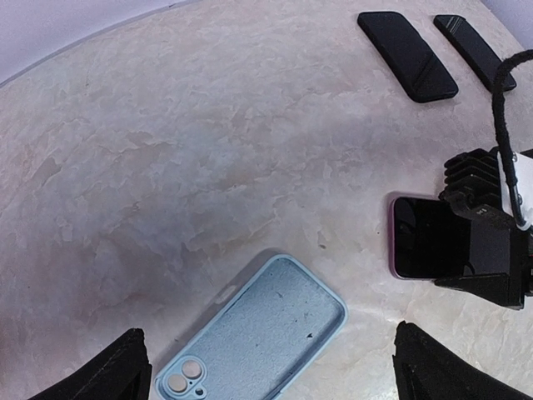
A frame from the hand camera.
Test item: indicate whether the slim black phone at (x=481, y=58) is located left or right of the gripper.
right
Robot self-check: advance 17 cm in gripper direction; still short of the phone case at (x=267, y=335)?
nope
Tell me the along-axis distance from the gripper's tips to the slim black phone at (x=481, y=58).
30.1 cm
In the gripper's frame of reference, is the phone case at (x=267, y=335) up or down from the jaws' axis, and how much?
down 9.6 cm
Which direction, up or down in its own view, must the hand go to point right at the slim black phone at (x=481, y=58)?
up
